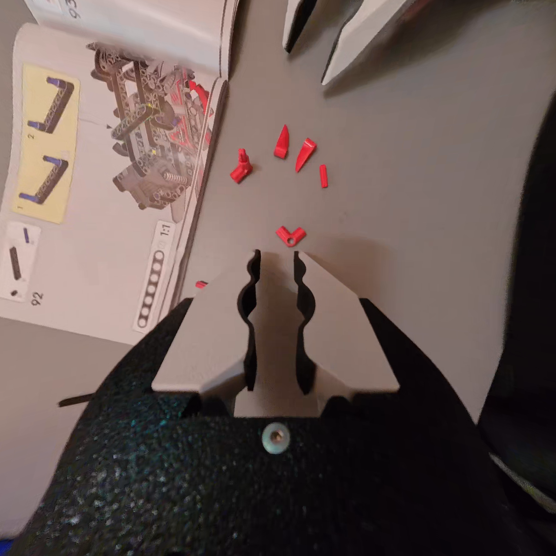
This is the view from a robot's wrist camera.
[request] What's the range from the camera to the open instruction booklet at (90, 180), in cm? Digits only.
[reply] 15.9
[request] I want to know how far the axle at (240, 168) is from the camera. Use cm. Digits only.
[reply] 16.1
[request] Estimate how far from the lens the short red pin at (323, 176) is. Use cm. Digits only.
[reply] 16.6
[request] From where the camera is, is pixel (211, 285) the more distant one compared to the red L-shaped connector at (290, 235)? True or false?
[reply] False
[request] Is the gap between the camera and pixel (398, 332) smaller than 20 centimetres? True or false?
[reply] True
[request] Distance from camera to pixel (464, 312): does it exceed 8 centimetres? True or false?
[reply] True
